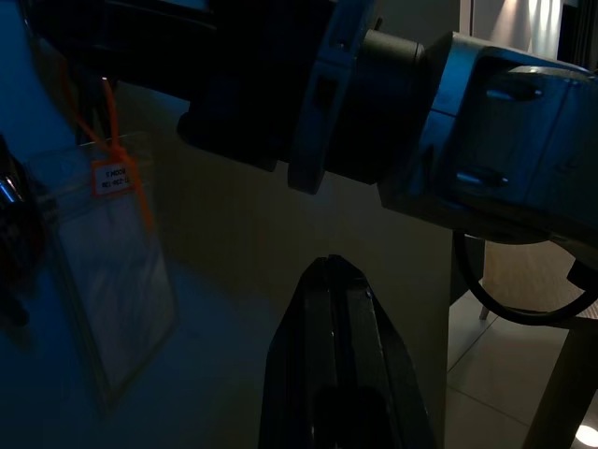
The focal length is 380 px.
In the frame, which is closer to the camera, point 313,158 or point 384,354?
point 384,354

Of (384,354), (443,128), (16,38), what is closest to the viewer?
(384,354)

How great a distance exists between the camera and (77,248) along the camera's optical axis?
0.504ft

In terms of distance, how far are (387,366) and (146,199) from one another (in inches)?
5.53

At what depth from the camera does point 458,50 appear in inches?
3.58

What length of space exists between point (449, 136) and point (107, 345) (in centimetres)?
16.4

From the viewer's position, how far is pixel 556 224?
0.089 metres

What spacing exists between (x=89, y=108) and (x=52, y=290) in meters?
0.075

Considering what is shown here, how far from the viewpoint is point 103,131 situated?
156 mm

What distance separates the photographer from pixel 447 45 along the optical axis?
0.094 meters

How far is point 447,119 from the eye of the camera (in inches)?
3.67

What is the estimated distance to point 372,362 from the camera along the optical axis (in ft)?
0.225

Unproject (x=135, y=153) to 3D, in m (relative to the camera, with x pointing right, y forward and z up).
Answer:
(-0.073, 0.166, 0.032)

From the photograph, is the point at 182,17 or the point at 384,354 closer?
the point at 384,354

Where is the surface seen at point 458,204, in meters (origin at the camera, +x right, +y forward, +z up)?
(0.042, 0.098, 0.006)

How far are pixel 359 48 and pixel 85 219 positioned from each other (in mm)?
128

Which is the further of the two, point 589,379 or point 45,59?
point 589,379

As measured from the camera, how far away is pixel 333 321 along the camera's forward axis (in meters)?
0.075

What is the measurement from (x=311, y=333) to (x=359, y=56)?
0.235ft

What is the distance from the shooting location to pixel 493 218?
9.7 cm

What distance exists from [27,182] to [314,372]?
0.435 ft

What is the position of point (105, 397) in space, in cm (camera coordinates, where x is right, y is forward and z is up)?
(-8.9, 17.0, -7.8)

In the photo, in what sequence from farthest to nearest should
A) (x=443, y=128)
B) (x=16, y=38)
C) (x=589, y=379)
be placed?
(x=589, y=379), (x=16, y=38), (x=443, y=128)
